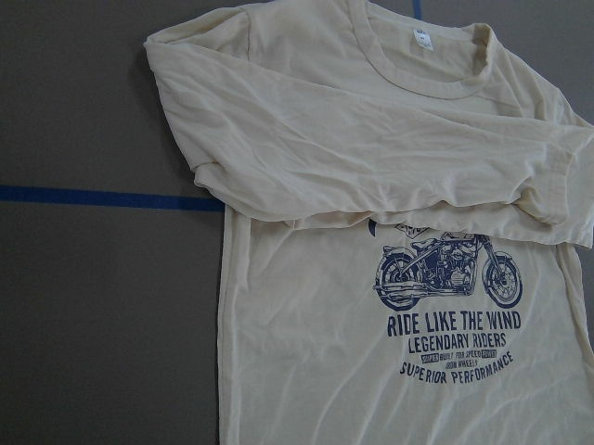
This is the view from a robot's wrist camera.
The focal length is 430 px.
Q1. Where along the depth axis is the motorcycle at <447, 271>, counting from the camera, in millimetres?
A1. ~401 mm.

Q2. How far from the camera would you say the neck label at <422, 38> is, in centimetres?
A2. ~44 cm.

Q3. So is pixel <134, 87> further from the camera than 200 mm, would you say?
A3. Yes.

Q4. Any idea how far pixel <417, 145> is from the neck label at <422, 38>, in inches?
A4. ~5 in.

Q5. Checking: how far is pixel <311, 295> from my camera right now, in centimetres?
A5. ~34 cm.

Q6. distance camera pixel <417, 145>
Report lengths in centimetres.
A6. ~41 cm.

